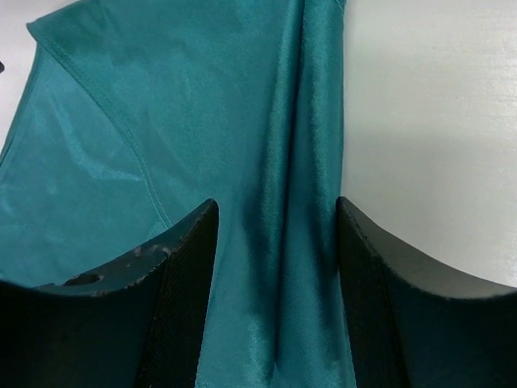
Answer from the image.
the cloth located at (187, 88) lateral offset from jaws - 42 mm left
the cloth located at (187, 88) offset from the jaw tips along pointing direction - 67 mm
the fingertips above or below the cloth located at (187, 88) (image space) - below
